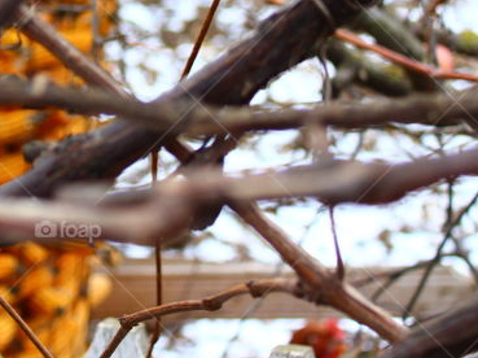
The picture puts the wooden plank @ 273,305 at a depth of 10.0 feet.
